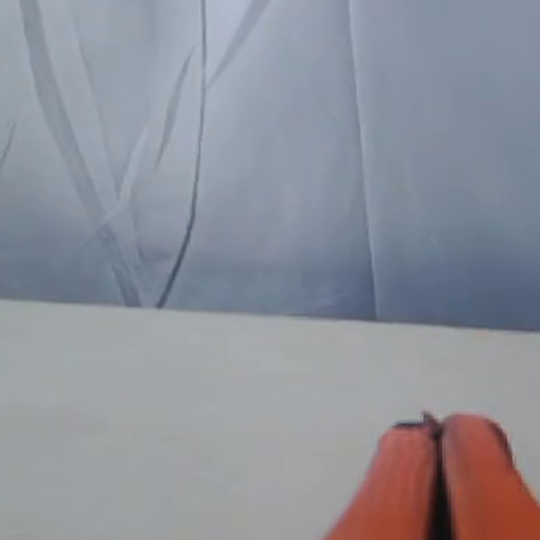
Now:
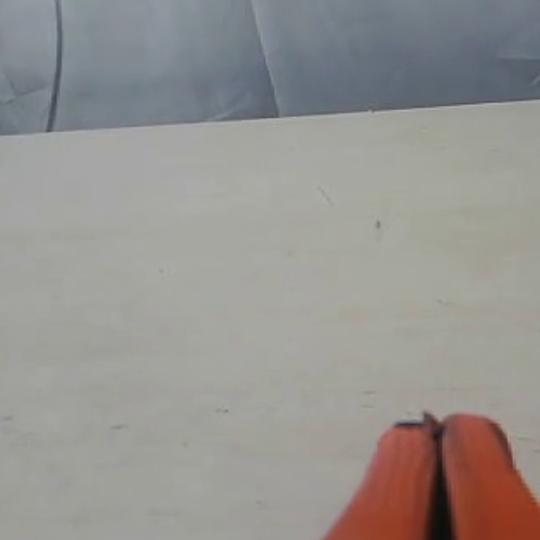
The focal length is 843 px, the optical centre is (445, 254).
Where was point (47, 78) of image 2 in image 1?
[172, 252]
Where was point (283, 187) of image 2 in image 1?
[379, 413]
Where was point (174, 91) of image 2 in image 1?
[283, 277]
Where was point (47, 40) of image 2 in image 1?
[179, 222]
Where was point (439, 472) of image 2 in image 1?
on the gripper
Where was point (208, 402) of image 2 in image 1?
out of view
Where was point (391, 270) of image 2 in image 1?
hidden
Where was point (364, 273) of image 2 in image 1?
hidden
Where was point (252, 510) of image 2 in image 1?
out of view
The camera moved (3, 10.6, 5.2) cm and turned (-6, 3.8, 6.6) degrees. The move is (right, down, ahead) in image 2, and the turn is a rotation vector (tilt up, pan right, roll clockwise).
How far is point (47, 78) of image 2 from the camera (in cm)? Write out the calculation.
Match in image 1: (172, 252)
Lens distortion: small
Corrected for the turn = (172, 252) rotated by (6, -3.8, -6.6) degrees = (104, 198)
Disparity in y = 198 - 78 = 120 px
Pixels from centre = 198 - 254 = -56 px
Depth = (focal length * move down - pixels from centre * move ahead) / disparity = (843 * 10.6 - (-56) * 5.2) / 120 = (8935.8 - (-291.2)) / 120 = 9227 / 120 = 76.9 cm
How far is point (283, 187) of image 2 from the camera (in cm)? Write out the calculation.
Match in image 1: (379, 413)
Lens distortion: small
Corrected for the turn = (379, 413) rotated by (6, -3.8, -6.6) degrees = (337, 334)
Disparity in y = 334 - 187 = 147 px
Pixels from centre = 334 - 254 = 80 px
Depth = (focal length * move down - pixels from centre * move ahead) / disparity = (843 * 10.6 - 80 * 5.2) / 147 = (8935.8 - 416) / 147 = 8519.8 / 147 = 58.0 cm
